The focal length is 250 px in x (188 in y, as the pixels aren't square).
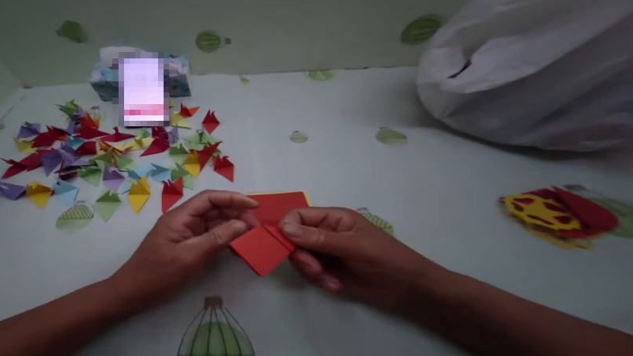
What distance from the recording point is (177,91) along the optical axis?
390 millimetres

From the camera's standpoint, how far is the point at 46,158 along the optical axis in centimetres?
23.0

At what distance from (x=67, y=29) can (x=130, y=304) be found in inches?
21.50

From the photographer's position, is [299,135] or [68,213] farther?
[299,135]

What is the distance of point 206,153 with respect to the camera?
0.312 metres

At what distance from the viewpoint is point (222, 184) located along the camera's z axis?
0.995ft

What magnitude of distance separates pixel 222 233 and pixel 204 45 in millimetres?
463

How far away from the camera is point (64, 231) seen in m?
0.205

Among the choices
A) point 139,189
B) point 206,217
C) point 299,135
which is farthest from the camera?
point 299,135

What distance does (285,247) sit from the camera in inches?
7.75

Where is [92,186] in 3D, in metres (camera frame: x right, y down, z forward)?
(-0.284, 0.019, 0.249)

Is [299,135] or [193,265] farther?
[299,135]

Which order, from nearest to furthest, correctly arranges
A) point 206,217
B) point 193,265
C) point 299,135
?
point 193,265
point 206,217
point 299,135

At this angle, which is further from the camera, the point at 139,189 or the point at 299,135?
the point at 299,135

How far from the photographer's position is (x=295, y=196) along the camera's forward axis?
31.5 centimetres

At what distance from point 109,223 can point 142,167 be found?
105 mm

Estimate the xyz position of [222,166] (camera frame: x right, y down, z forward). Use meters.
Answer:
(-0.119, -0.019, 0.316)

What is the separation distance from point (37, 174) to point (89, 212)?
12.9 centimetres

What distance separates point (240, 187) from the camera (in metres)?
0.308

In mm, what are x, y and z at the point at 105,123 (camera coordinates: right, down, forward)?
(-341, -123, 319)

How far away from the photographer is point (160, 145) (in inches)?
12.36

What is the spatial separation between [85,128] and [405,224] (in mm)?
479

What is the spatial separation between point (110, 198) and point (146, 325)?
180mm
